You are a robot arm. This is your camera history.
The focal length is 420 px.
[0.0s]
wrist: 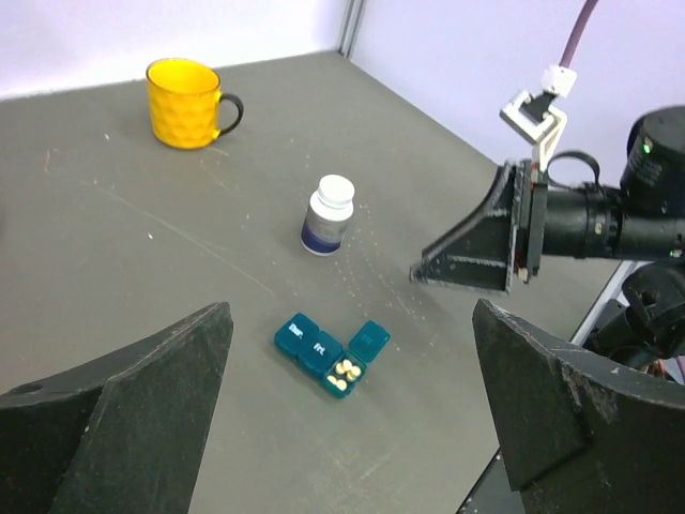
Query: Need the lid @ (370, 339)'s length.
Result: Roughly 0.043 m.
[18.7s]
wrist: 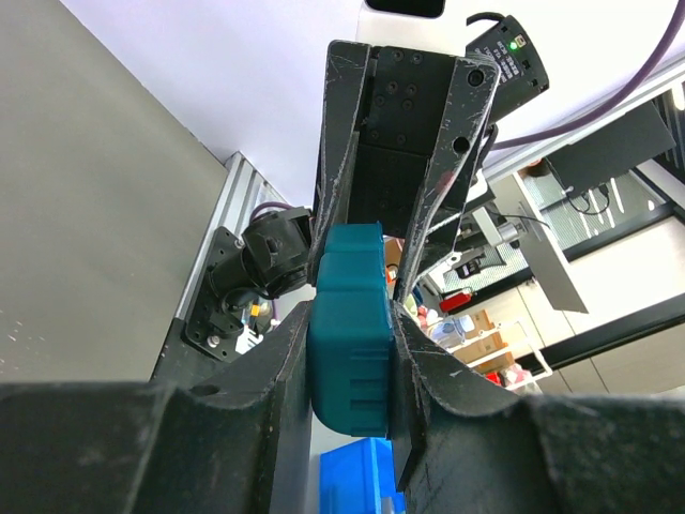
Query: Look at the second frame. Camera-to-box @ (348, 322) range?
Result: About 0.115 m.
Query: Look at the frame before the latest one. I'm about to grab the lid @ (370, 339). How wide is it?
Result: About 0.029 m across.
